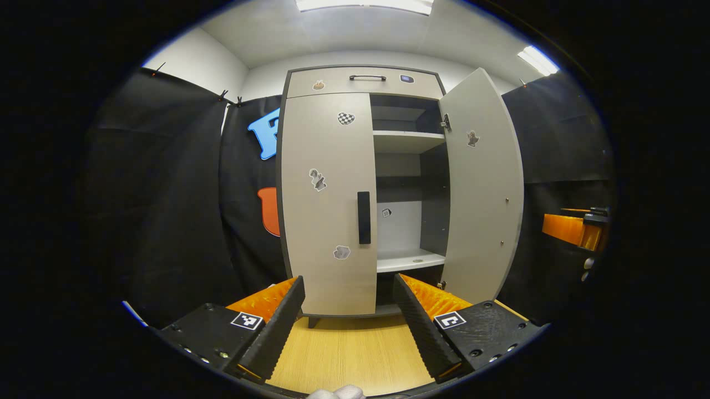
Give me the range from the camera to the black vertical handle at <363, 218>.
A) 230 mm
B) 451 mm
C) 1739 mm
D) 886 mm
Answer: B) 451 mm
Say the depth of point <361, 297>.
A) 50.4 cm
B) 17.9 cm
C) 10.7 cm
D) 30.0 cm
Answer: A) 50.4 cm
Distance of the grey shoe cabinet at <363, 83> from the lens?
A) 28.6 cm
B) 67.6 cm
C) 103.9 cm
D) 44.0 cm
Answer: D) 44.0 cm
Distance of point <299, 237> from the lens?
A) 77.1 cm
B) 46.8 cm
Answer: B) 46.8 cm
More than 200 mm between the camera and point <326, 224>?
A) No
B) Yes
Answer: B) Yes
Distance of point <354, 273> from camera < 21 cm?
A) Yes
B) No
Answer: B) No
